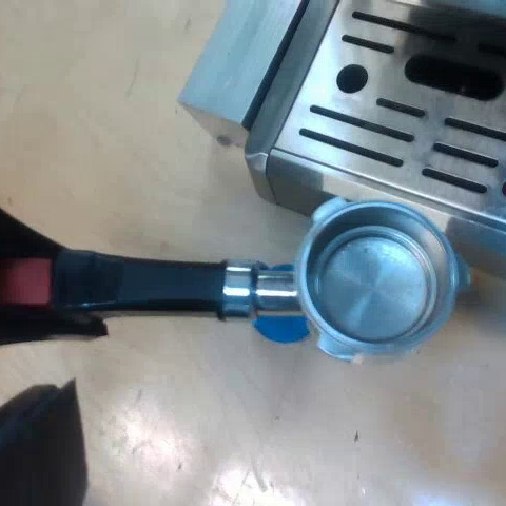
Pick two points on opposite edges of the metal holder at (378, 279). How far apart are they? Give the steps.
Actual size ≈ 16.6 cm
Edge pixels: (58, 256), (459, 288)
Size in pixels = √((459 − 58)² + (288 − 256)²) = 402 px
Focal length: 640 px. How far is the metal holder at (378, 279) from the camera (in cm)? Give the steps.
Distance = focal length × actual size ÷ size in pixels = 640 × 16.6 ÷ 402 = 26.4 cm
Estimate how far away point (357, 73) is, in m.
0.384
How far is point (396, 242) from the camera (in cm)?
25.4
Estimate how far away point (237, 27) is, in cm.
42.2
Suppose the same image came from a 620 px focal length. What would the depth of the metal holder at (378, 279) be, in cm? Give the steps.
Distance = focal length × actual size ÷ size in pixels = 620 × 16.6 ÷ 402 = 25.6 cm
